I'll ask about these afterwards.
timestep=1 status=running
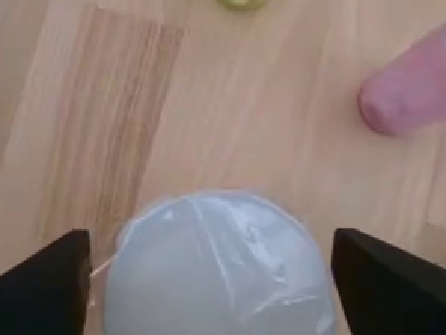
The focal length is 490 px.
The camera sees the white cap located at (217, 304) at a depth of nine centimetres.
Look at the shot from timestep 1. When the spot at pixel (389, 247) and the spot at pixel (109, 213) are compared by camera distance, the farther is the spot at pixel (109, 213).
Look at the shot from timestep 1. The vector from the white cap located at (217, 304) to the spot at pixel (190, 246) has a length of one centimetre.
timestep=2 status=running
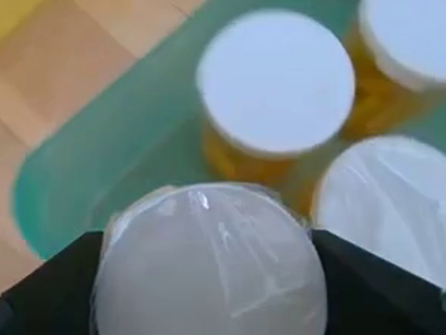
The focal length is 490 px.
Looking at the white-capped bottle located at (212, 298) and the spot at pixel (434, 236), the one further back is the spot at pixel (434, 236).
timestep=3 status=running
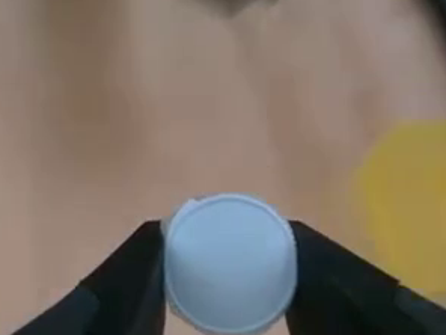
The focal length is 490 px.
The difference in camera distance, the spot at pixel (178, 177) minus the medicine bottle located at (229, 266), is twenty-eight centimetres.
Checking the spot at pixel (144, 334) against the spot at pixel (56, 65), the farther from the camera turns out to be the spot at pixel (56, 65).
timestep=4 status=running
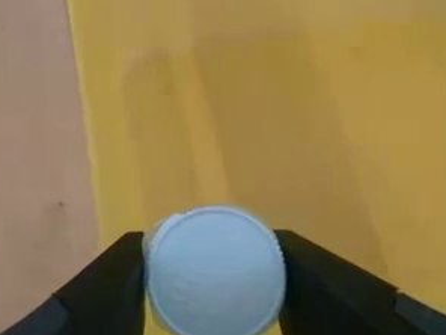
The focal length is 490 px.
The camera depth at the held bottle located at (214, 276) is ten centimetres.
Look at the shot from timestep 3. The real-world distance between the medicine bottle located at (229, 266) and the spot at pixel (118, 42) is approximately thirty-six centimetres.
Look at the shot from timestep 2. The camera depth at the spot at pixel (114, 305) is nine centimetres.
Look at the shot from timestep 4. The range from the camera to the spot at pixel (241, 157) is nineteen centimetres.
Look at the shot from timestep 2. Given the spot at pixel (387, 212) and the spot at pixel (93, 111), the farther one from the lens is the spot at pixel (93, 111).
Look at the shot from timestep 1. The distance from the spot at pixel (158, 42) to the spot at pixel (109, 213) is six centimetres.
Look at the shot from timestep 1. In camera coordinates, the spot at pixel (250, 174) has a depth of seventeen centimetres.
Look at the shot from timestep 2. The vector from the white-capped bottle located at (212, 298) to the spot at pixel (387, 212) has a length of seven centimetres.
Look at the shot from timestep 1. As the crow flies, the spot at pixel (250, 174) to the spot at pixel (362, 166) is four centimetres.
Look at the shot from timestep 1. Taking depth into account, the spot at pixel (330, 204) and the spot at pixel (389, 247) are seven centimetres apart.
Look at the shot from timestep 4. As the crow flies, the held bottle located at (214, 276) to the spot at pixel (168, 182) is nine centimetres.
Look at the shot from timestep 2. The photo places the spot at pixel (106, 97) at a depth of twenty-one centimetres.
